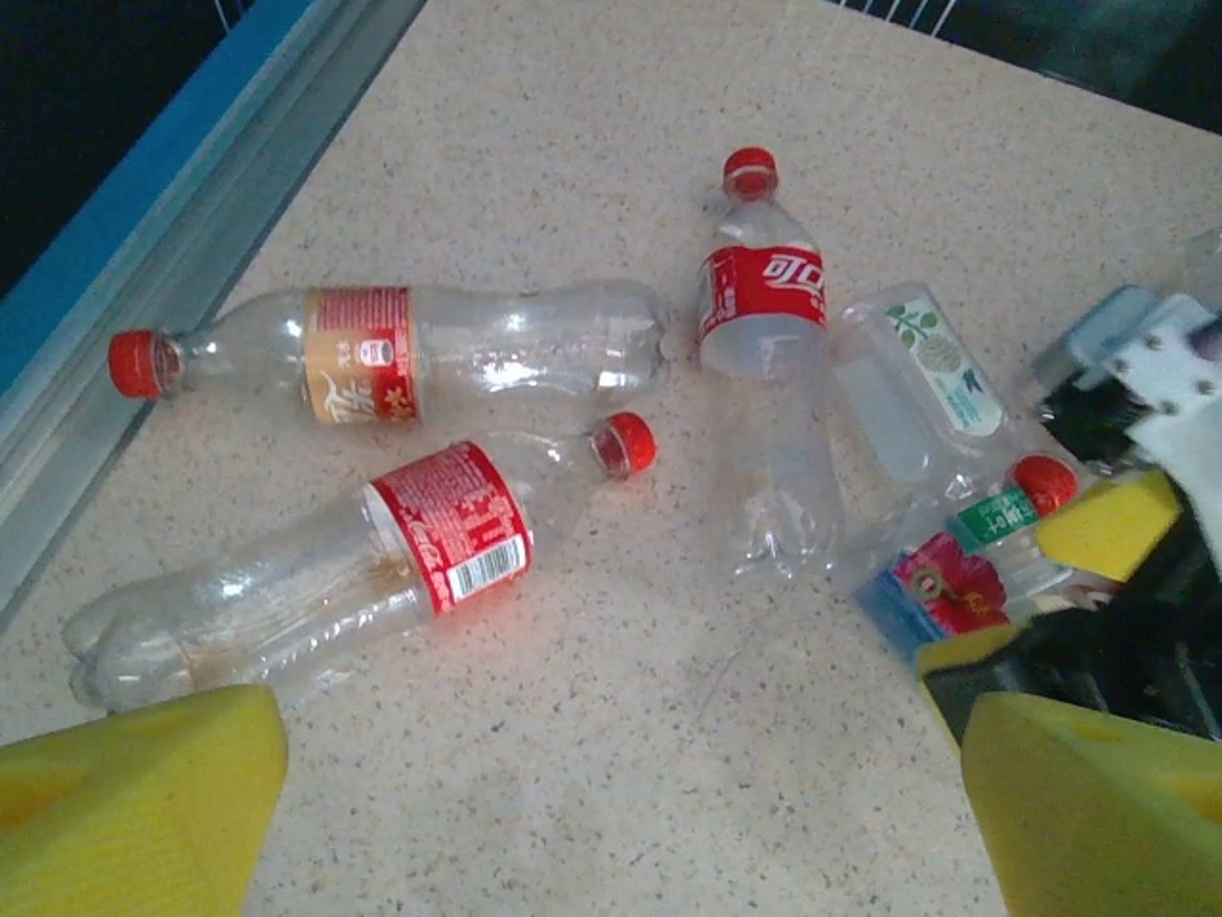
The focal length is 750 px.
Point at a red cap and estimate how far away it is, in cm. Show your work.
Position in the image: (749, 172)
Endpoints: (724, 173), (776, 173)
Size in the image = 776 - 724 = 52 px
True size: about 2.9 cm
Depth = focal length * true size / size in the image = 750 * 2.9 / 52 = 41.8 cm
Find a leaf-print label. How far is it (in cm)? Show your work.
Position in the image: (940, 354)
Endpoints: (908, 302), (988, 434)
Size in the image = sqrt((988 - 908)^2 + (434 - 302)^2) = 154 px
True size: about 7.6 cm
Depth = focal length * true size / size in the image = 750 * 7.6 / 154 = 37.0 cm
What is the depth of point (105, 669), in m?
0.248
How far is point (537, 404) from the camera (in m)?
0.381
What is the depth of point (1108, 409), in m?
0.180
